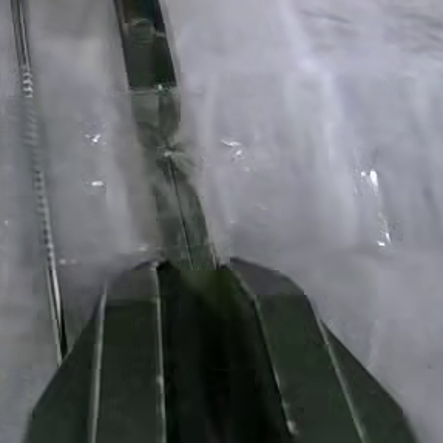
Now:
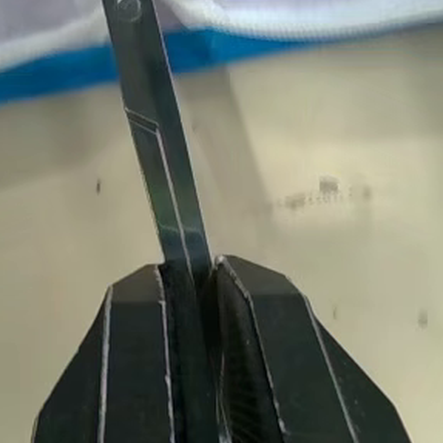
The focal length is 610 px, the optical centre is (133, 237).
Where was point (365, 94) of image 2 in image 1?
out of view
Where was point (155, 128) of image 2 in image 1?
moved
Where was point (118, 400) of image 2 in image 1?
on the gripper
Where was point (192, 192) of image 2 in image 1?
moved
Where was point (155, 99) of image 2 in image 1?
moved
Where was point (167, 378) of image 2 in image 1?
on the gripper
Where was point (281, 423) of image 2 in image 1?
on the gripper
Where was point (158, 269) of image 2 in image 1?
on the gripper
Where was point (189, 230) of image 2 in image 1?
moved
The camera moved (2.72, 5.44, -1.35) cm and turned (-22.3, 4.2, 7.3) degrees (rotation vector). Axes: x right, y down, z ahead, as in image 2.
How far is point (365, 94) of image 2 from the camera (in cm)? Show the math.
In image 1: out of view, so can't triangulate
Depth ~ 12.8 cm
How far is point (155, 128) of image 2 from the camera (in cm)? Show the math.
In image 1: it moved, so can't triangulate
Depth ~ 10.9 cm
